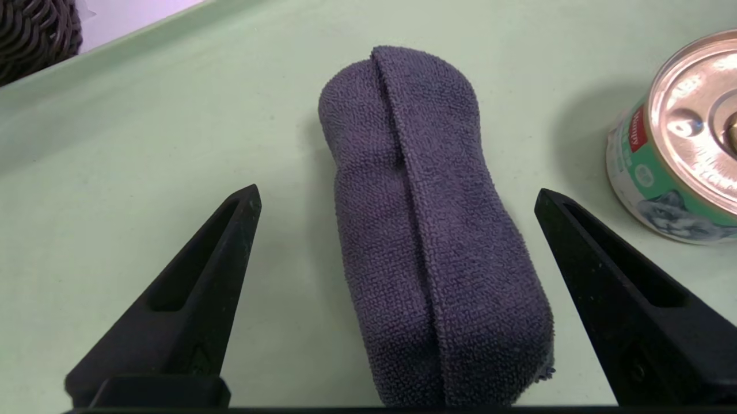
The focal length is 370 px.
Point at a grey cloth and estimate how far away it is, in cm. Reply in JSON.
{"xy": [451, 305], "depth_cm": 9.3}
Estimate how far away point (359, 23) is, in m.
0.185
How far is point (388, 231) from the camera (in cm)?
10.2
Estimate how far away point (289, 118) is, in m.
0.175
